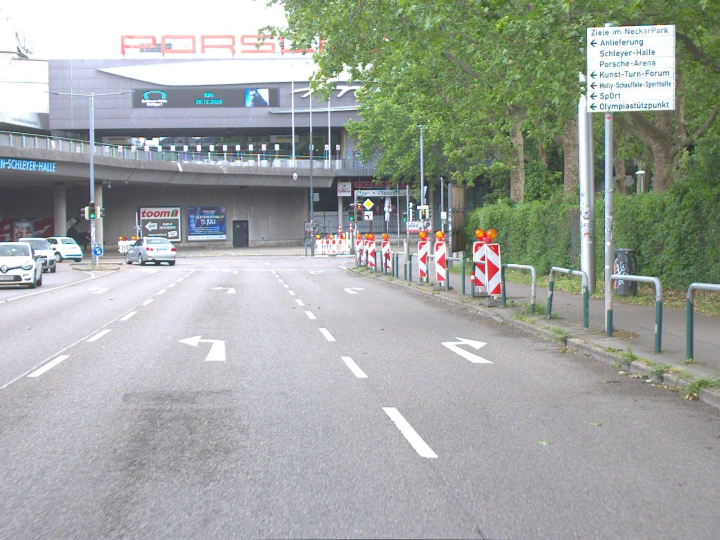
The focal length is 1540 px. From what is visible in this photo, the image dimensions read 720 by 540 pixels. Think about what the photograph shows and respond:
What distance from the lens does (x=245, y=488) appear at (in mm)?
9241

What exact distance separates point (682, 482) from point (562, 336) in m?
13.5

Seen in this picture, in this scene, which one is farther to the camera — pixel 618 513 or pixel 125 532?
pixel 618 513

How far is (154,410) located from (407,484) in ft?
14.3

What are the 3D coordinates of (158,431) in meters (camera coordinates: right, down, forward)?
(-1.53, 1.22, 11.71)

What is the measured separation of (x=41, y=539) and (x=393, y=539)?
5.74 ft

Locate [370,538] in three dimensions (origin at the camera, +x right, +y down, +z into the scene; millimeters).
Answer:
(54, 1357, 7845)

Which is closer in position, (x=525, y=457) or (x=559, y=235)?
(x=525, y=457)

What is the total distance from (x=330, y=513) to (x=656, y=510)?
1836 mm

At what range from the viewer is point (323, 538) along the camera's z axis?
777cm

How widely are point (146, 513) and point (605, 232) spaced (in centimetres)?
2701

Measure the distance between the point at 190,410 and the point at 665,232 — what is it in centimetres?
2277

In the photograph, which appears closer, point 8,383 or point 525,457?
point 525,457

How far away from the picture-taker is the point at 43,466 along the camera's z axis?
33.1ft

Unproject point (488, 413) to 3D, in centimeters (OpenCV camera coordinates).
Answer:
(111, 123, 1328)

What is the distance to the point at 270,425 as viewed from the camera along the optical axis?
12218mm

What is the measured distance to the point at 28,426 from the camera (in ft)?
39.5

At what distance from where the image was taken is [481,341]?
22.8 metres

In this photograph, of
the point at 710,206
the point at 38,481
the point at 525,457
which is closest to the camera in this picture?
the point at 38,481

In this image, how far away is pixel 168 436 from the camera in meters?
11.5

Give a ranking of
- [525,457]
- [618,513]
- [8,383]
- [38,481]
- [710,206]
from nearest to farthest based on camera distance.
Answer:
[618,513]
[38,481]
[525,457]
[8,383]
[710,206]

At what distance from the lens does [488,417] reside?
1298 cm

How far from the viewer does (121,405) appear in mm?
13606
